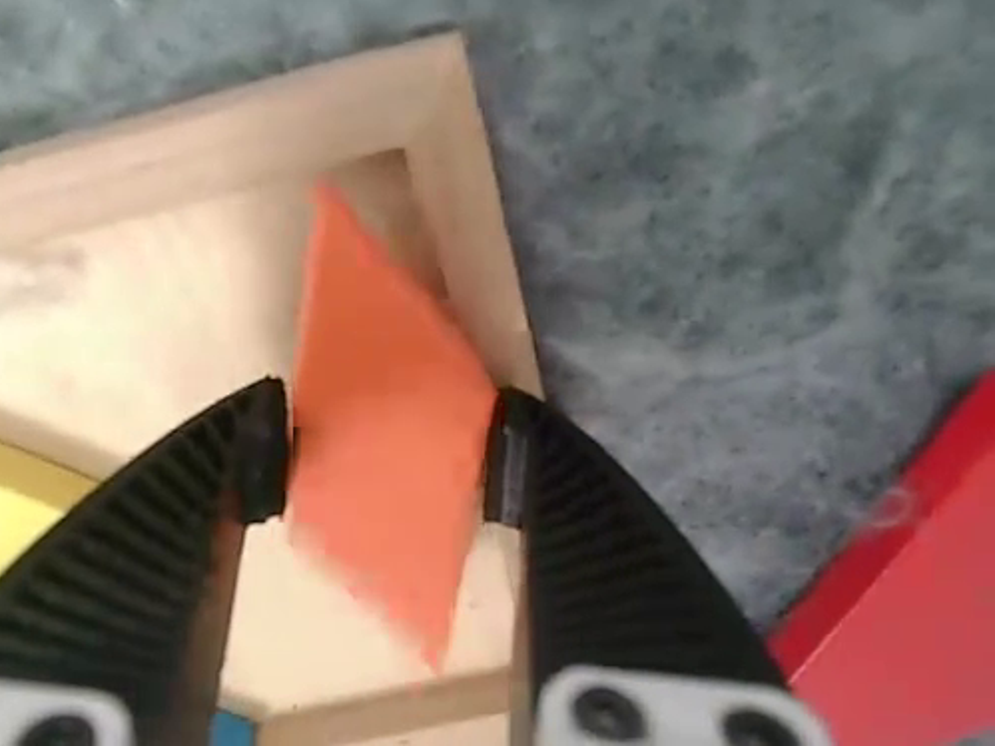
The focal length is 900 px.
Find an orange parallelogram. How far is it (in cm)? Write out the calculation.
Pixel: (369, 330)
Opposite edges: (294, 419), (484, 438)
Span in pixels = √((484 - 294)² + (438 - 419)²) = 191 px
True span ≈ 2.6 cm
Depth = focal length × true span / span in pixels = 900 × 2.6 / 191 = 12.3 cm
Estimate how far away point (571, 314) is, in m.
0.125
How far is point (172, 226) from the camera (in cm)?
11.9
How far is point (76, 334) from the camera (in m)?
0.126
